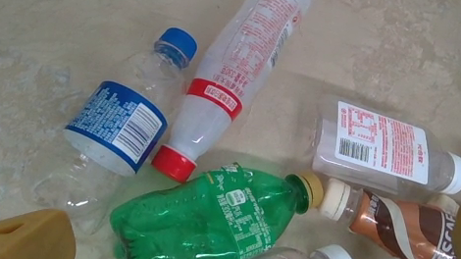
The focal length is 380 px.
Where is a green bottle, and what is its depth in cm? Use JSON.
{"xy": [193, 230], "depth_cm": 25.0}
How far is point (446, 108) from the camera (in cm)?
43.0
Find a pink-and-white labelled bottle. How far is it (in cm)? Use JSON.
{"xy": [238, 61], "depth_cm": 29.7}
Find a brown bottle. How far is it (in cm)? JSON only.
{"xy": [413, 232], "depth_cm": 29.2}
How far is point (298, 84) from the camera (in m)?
0.373
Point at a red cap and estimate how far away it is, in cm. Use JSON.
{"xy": [176, 166], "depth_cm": 27.7}
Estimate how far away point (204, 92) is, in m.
0.291
